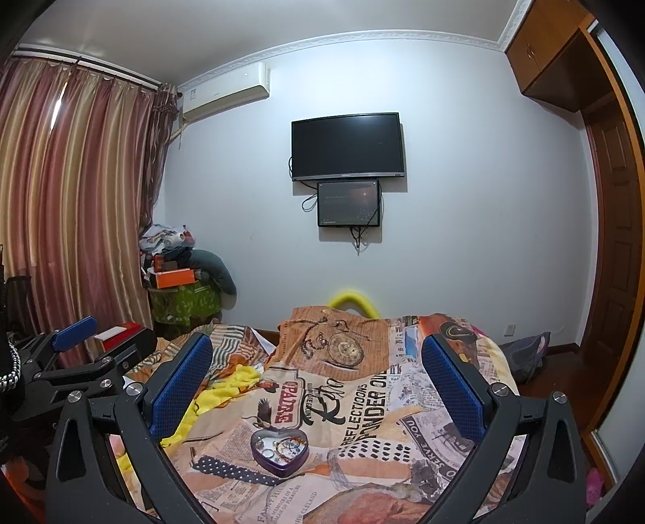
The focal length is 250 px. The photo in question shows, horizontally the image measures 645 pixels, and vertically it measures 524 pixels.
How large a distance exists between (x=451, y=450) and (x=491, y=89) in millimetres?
2108

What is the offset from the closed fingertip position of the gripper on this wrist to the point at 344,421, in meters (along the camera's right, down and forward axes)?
(0.059, 0.277, 0.303)

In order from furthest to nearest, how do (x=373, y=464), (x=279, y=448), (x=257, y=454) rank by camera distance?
1. (x=279, y=448)
2. (x=257, y=454)
3. (x=373, y=464)

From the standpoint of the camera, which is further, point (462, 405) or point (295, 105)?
point (295, 105)

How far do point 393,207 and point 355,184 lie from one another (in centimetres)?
28.2

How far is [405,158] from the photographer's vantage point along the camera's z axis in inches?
55.91

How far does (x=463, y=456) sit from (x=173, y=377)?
0.45 meters

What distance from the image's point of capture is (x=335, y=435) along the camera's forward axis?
39.8 cm

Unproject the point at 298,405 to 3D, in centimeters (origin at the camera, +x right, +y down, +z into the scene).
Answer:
(-3.3, 30.5, 48.8)

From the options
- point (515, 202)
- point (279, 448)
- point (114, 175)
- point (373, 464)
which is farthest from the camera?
point (114, 175)

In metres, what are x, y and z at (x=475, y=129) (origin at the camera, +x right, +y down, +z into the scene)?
(1.095, -0.931, 1.238)

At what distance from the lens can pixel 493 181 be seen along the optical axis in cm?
126.7

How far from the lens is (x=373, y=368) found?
2.422ft

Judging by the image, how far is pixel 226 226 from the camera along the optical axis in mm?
1863

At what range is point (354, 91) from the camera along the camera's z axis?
142.9 centimetres

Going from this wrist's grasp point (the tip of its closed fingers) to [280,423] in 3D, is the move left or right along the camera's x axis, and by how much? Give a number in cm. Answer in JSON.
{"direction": "left", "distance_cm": 6.9}

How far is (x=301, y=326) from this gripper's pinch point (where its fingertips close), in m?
0.74

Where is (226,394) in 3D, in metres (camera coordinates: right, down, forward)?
(-0.236, 0.344, 0.582)

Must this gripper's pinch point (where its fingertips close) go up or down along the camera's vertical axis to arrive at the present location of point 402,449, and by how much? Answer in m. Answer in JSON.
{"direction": "down", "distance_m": 0.265}

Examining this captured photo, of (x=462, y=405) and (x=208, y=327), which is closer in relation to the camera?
(x=462, y=405)

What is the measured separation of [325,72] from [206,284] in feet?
6.11

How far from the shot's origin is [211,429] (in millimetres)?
410

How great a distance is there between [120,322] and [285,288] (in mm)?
1332

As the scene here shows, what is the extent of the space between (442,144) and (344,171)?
0.70m

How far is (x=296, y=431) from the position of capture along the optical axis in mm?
386

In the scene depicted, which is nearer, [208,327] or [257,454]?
[257,454]

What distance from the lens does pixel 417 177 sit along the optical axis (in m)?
1.43
